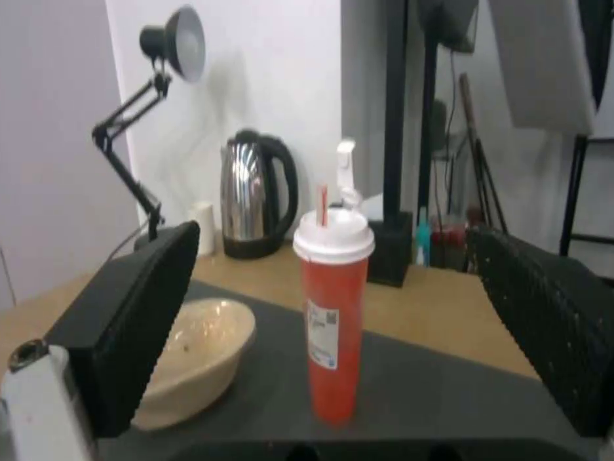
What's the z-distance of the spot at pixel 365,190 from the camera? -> 0.894 m.
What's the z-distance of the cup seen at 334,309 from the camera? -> 0.336 m.
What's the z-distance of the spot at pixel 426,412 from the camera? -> 0.399 m.
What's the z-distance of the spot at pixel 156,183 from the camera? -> 1.135 m.
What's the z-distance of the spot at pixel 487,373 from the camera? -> 0.450 m.
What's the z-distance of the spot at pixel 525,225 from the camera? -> 2.562 m.
